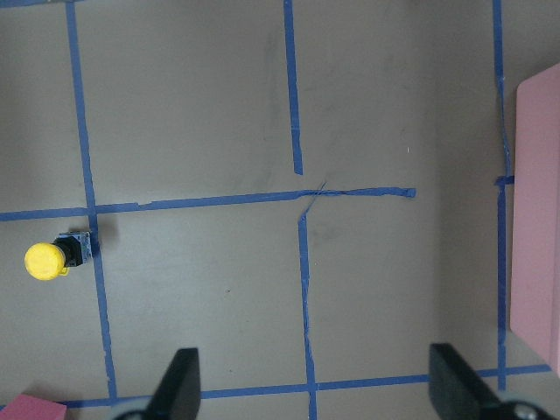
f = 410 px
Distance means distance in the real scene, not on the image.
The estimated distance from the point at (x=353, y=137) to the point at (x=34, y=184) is 14.5 inches.
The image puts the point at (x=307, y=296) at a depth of 19.0 inches.
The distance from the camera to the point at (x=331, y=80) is 18.0 inches.
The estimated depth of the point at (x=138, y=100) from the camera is 17.9 inches.
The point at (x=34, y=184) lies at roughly 18.2 inches from the camera.
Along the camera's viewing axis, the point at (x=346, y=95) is 18.1 inches out.
